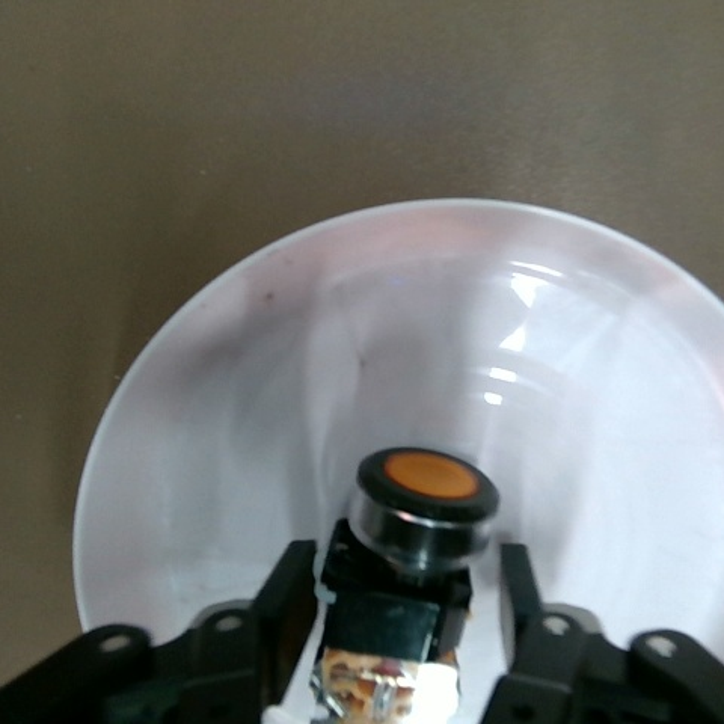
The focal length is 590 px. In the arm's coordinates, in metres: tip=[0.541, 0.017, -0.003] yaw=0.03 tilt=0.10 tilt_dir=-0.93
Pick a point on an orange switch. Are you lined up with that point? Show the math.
Orange switch: at (420, 506)
Going straight down, the gripper lands at: (411, 576)
Offset right in the picture: about 0.003 m
Offset up in the picture: about 0.037 m
Picture right, in the arm's axes = (cos(yaw), sin(yaw)) = (cos(0.03), sin(0.03)) = (1.000, 0.030)
Picture up, in the arm's axes = (-sin(yaw), cos(yaw)) = (-0.030, 1.000)
Move = offset right * picture right + offset up * picture up = 0.003 * (1.000, 0.030) + 0.037 * (-0.030, 1.000) = (0.002, 0.037) m
New position = tip + move = (0.541, 0.017) + (0.002, 0.037) = (0.543, 0.054) m
Distance to move = sqrt(0.002^2 + 0.037^2) = 0.037 m
Lined up (within 0.02 m)? 0.037 >= 0.02, so no
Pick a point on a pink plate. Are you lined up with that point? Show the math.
Pink plate: at (643, 421)
Going straight down, the gripper lands at: (411, 576)
Offset right in the picture: about 0.059 m
Offset up in the picture: about 0.047 m
Picture right, in the arm's axes = (cos(yaw), sin(yaw)) = (cos(0.03), sin(0.03)) = (1.000, 0.030)
Picture up, in the arm's axes = (-sin(yaw), cos(yaw)) = (-0.030, 1.000)
Move = offset right * picture right + offset up * picture up = 0.059 * (1.000, 0.030) + 0.047 * (-0.030, 1.000) = (0.058, 0.049) m
New position = tip + move = (0.541, 0.017) + (0.058, 0.049) = (0.599, 0.066) m
Distance to move = sqrt(0.058^2 + 0.049^2) = 0.076 m
Lined up (within 0.02 m)? 0.076 >= 0.02, so no
